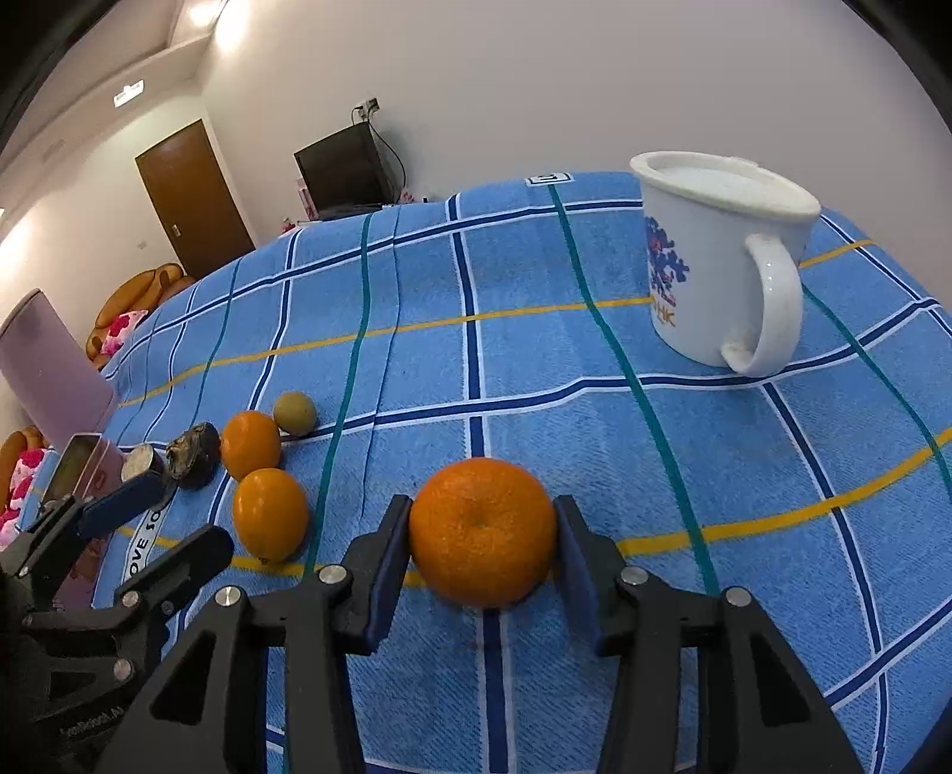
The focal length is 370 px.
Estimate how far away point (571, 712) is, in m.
0.080
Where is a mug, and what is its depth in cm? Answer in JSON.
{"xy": [729, 227], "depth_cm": 10.5}
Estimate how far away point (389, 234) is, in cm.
25.4
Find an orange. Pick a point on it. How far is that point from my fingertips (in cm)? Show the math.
Where the fingertips would meet: at (483, 511), depth ≈ 12.9 cm
Orange: at (484, 517), depth ≈ 9.9 cm
Forward = object depth - fingertip depth = 9.9 - 12.9 = -3.0 cm
Right of the fingertips ≈ 0.0 cm
Down from the fingertips ≈ -0.7 cm
Distance = sqrt(forward^2 + right^2 + down^2) = sqrt((-3.0)^2 + 0.0^2 + (-0.7)^2) = 3.1 cm
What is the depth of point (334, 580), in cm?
7.3
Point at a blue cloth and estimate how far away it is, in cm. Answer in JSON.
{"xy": [497, 361], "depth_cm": 19.3}
